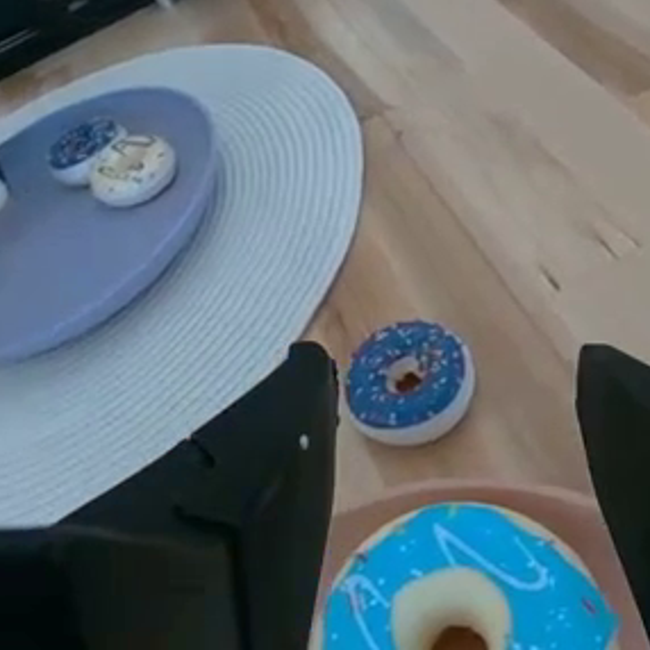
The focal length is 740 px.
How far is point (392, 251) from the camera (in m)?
0.332
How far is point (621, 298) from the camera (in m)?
0.278
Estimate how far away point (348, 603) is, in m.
0.199
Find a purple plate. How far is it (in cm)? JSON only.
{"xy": [1, 289], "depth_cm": 39.2}
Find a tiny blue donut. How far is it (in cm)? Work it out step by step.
Location: (410, 376)
Edge pixels: (410, 321), (410, 444)
Size in the image = 444 - 321 = 123 px
Actual size ≈ 4.7 cm
Distance from the camera = focal length * actual size / size in the image = 740 * 4.7 / 123 = 28.3 cm
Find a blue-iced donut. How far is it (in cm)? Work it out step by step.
Location: (464, 567)
Edge pixels: (337, 576), (589, 576)
Size in the image = 589 - 337 = 252 px
Actual size ≈ 6.8 cm
Distance from the camera = focal length * actual size / size in the image = 740 * 6.8 / 252 = 20.0 cm
